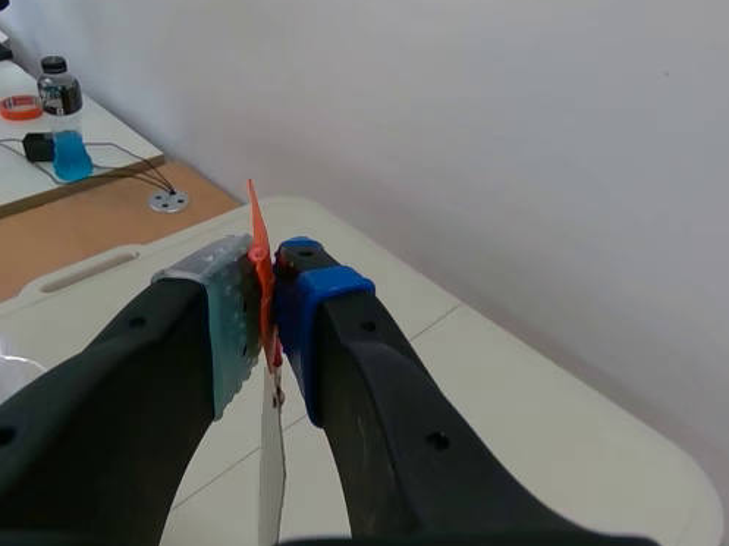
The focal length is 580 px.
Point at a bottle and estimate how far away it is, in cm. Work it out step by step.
Location: (60, 91)
Edges: (53, 55), (78, 179)
Size in pixels = √((78 - 53)² + (179 - 55)²) = 126 px
True size ≈ 22.4 cm
Depth = focal length × true size / size in pixels = 580 × 22.4 / 126 = 103.1 cm
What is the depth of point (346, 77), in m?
0.777
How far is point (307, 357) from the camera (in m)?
0.105
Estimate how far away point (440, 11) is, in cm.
64.0
